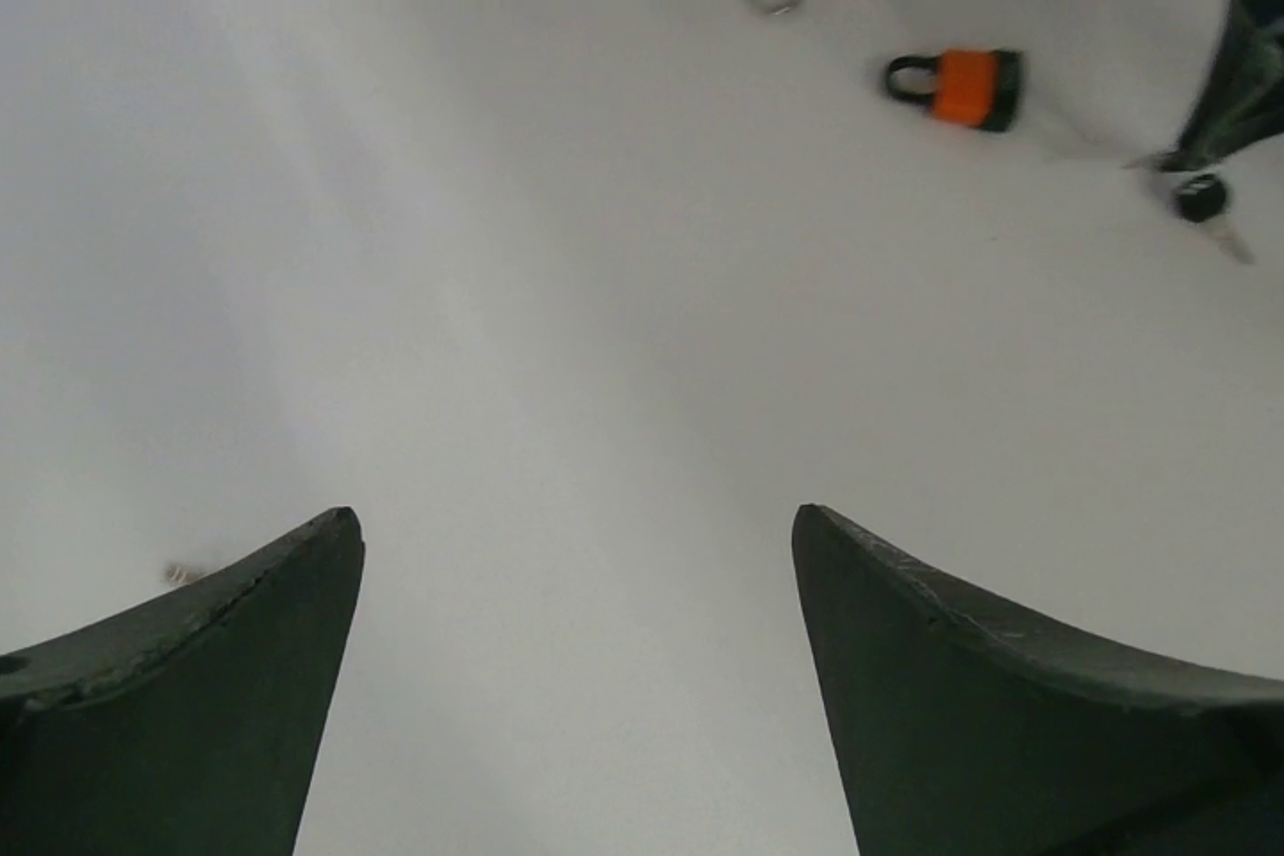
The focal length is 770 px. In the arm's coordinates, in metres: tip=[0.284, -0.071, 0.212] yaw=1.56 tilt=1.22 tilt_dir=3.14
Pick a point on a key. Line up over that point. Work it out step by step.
Key: pixel (1199, 197)
Where the gripper would land: (589, 619)
Offset right in the picture ≈ 0.326 m
Offset up in the picture ≈ 0.218 m
Picture right, in the arm's axes = (cos(yaw), sin(yaw)) = (cos(1.56), sin(1.56)) = (0.011, 1.000)
Picture up, in the arm's axes = (-sin(yaw), cos(yaw)) = (-1.000, 0.011)
Move = offset right × picture right + offset up × picture up = 0.326 × (0.011, 1.000) + 0.218 × (-1.000, 0.011) = (-0.214, 0.328) m
Goal = tip + move = (0.284, -0.071) + (-0.214, 0.328) = (0.070, 0.257) m
Length of the move = √((-0.214)² + 0.328²) = 0.392 m
Lined up already (within 0.02 m)? 0.392 ≥ 0.02, so no
